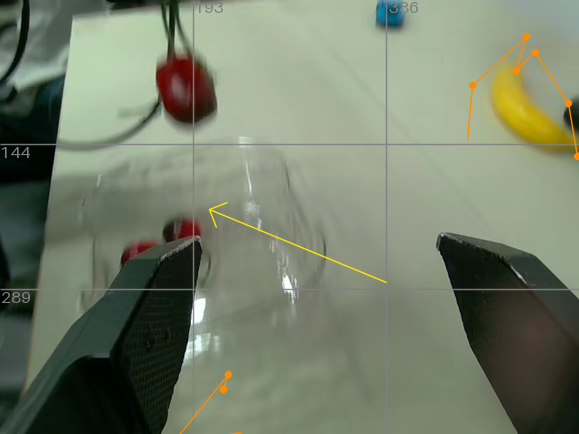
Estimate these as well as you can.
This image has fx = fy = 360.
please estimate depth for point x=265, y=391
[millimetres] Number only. 232
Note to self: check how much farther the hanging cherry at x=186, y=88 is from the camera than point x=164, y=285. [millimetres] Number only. 79
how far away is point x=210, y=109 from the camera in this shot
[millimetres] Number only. 162
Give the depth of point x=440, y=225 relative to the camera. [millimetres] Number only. 324
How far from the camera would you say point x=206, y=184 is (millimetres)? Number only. 349
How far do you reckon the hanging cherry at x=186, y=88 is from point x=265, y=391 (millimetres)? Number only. 189
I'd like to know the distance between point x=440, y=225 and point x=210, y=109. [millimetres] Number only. 243
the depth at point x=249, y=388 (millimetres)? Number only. 232
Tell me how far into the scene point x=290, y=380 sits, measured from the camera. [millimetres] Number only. 236
